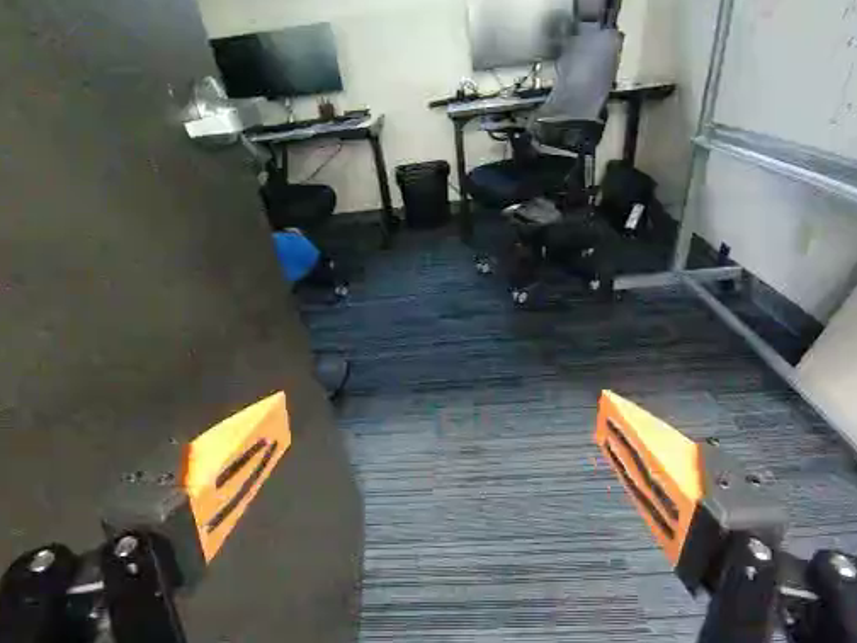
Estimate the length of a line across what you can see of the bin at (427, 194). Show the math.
Real size ≈ 31.7 cm
Opposite edges: (402, 194), (448, 194)
Size in pixels = 448 − 402 = 46 px
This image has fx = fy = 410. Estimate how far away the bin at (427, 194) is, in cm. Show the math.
Depth = focal length × real size / size in pixels = 410 × 31.7 / 46 = 282.5 cm
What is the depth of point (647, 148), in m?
2.560
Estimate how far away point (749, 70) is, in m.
1.214
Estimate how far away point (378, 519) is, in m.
1.081
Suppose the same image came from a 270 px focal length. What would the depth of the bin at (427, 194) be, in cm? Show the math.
Depth = focal length × real size / size in pixels = 270 × 31.7 / 46 = 186.1 cm
